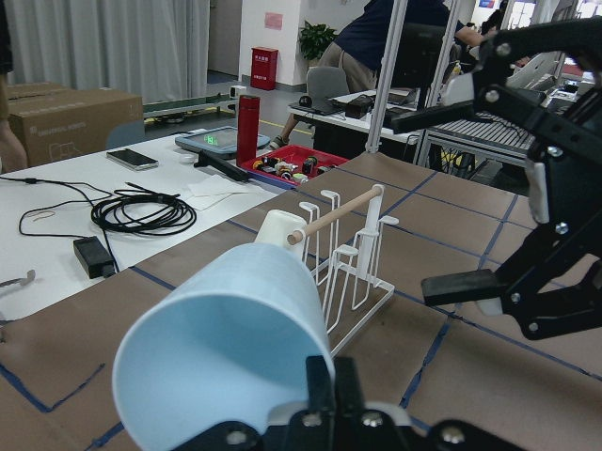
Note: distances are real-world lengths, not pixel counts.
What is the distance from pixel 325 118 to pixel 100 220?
1.376 meters

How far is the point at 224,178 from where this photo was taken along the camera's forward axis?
1.300 meters

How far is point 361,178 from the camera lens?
1.234 metres

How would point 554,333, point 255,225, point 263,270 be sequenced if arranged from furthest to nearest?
point 255,225 > point 554,333 > point 263,270

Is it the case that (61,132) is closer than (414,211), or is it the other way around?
(414,211)

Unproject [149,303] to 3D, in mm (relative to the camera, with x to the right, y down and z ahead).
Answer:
(-230, 113, 650)

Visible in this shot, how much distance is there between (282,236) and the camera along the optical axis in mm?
580

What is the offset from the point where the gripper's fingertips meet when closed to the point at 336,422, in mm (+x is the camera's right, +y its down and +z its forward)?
(-3, -2, -36)

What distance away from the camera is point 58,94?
9.685ft

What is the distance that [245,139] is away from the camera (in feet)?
4.452

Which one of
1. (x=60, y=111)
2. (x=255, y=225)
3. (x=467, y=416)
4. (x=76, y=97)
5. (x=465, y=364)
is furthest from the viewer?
(x=76, y=97)

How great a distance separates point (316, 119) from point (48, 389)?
6.007ft

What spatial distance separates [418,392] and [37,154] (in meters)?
2.722

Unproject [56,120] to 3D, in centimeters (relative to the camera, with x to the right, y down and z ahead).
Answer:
(-148.0, -64.1, 261.6)

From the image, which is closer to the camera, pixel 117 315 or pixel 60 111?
pixel 117 315

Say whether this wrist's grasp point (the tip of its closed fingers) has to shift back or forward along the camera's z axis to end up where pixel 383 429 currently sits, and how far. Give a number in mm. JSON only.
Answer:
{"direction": "back", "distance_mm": 51}

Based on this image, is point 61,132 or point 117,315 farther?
point 61,132

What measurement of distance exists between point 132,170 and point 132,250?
0.452m

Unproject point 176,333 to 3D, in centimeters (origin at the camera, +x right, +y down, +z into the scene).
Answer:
(-5.5, 4.6, 18.9)

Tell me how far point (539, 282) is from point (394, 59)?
1205 millimetres

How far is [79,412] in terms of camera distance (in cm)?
47.3

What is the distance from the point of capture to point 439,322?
69.1cm

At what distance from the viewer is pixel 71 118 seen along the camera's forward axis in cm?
269.3

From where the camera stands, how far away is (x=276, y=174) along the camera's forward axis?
1.311 metres

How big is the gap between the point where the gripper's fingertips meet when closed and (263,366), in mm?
56

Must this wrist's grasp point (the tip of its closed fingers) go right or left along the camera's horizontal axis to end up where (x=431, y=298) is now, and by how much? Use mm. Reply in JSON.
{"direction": "right", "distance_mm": 69}

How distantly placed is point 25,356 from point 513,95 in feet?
1.933
